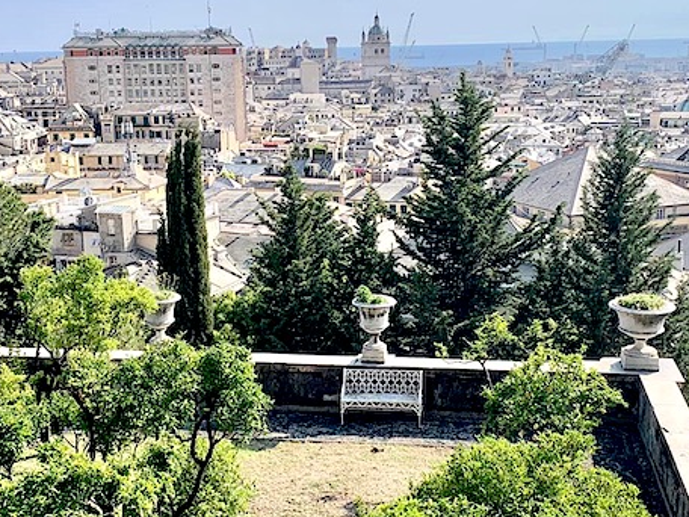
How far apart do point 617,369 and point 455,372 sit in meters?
1.95

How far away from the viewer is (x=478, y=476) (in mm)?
6335

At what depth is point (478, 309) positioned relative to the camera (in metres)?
20.7

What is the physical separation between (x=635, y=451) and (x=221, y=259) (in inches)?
1432

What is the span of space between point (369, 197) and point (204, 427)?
1474cm

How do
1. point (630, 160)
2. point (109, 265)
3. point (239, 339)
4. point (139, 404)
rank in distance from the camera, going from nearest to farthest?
point (139, 404) → point (239, 339) → point (630, 160) → point (109, 265)

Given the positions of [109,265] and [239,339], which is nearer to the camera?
[239,339]

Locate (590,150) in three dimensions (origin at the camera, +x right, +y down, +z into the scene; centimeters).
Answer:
(1411, -620, 5696)

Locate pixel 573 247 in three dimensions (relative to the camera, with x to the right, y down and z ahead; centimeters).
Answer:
(526, -26, 2278)

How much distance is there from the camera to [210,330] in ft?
57.8

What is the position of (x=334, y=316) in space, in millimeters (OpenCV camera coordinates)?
(-184, 1098, 18664)

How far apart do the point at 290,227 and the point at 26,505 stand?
15970 millimetres

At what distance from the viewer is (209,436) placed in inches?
303

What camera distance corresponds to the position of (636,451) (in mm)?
11017

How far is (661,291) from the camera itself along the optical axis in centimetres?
2221

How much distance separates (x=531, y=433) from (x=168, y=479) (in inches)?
164

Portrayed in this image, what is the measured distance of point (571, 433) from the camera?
7.03 meters

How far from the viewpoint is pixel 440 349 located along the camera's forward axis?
16.5 metres

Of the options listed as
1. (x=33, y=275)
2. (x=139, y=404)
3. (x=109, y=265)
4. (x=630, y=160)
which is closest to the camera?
(x=139, y=404)

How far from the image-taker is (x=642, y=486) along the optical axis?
10.0 m

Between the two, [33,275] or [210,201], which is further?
[210,201]

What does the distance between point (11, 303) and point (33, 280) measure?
13.8m
